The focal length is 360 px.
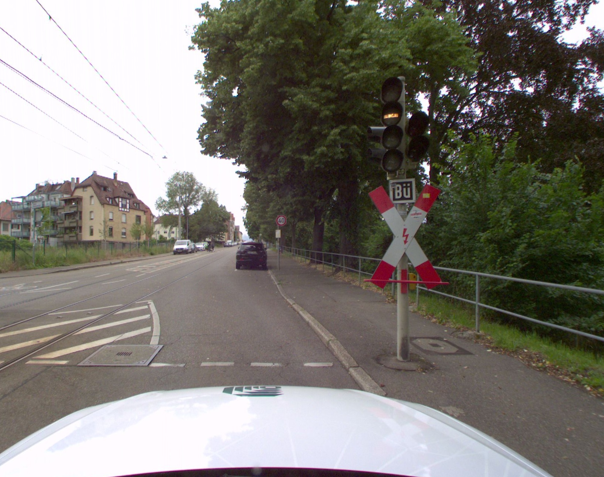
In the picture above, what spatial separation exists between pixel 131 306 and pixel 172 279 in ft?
20.5

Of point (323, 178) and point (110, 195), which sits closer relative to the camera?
point (323, 178)

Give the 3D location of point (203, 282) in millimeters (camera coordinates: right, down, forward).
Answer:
(-3778, 1644, 13071)

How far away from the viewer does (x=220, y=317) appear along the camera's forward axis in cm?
707

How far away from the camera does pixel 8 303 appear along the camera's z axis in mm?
8129

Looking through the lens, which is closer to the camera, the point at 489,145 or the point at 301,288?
the point at 489,145

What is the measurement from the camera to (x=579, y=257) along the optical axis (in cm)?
822

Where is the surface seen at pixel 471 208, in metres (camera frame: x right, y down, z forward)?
(3.39, -0.60, 8.03)

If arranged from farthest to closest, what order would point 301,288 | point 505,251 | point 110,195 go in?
point 110,195
point 301,288
point 505,251

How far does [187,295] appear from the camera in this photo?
9972 millimetres

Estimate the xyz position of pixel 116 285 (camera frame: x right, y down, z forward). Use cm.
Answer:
(-664, 165, 1186)

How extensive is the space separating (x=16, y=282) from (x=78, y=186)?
216 ft

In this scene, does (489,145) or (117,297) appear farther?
(117,297)

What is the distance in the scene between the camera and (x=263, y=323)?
664cm

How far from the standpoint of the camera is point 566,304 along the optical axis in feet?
24.5

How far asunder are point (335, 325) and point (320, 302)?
2232mm

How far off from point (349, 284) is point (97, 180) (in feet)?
239

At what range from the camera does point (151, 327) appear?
605cm

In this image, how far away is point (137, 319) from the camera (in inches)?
262

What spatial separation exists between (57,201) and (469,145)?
84.5 metres

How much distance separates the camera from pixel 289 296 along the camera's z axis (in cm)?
973

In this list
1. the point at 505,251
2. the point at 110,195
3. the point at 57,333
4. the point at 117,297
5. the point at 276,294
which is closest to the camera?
the point at 57,333

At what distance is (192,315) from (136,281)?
709 cm
